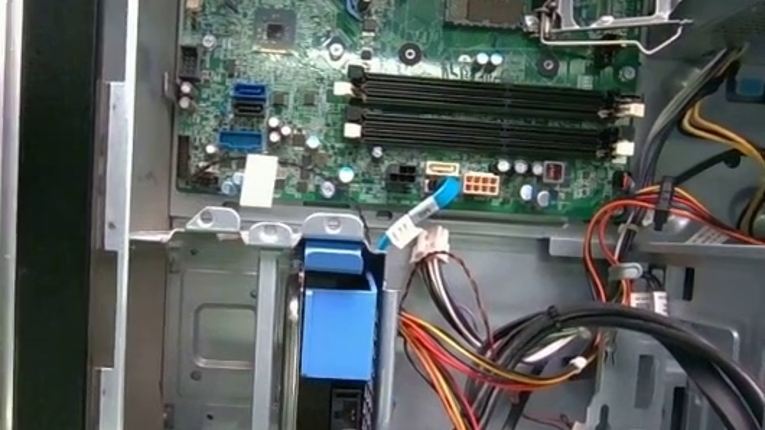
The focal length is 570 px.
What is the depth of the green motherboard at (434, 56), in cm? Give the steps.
Actual size ≈ 24.4 cm
Edge pixels: (181, 44), (637, 66)
Apparent size = √((637 − 181)² + (66 − 44)²) = 457 px
Distance = focal length × actual size / apparent size = 570 × 24.4 / 457 = 30.4 cm
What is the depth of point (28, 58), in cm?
14.3
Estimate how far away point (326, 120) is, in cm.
30.1
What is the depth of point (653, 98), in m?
0.32
